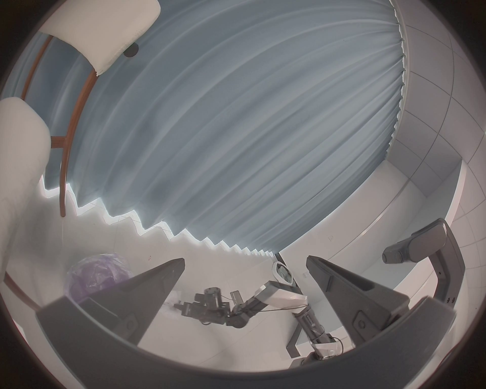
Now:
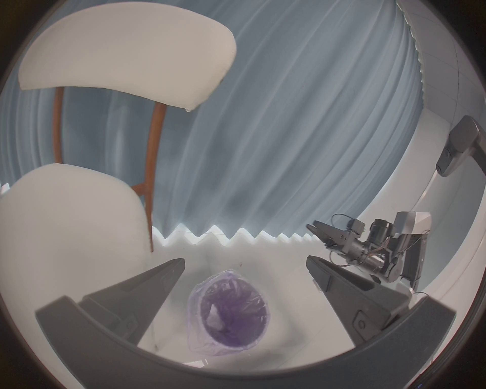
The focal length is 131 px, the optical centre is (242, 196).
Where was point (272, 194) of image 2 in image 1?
[198, 193]
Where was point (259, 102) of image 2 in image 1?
[193, 90]
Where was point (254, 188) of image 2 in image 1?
[177, 180]
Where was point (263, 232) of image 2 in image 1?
[185, 231]
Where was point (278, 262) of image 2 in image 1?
[194, 266]
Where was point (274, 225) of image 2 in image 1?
[198, 226]
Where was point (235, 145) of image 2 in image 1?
[159, 126]
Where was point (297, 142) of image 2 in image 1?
[227, 143]
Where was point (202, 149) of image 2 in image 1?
[129, 123]
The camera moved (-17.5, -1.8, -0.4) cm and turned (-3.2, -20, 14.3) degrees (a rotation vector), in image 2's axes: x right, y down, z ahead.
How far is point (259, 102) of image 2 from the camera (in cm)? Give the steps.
Match in image 1: (193, 90)
Lens distortion: too large to triangulate
Estimated depth: about 37.7 cm
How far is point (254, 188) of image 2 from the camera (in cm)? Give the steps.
Match in image 1: (177, 180)
Lens distortion: too large to triangulate
Estimated depth: about 69.4 cm
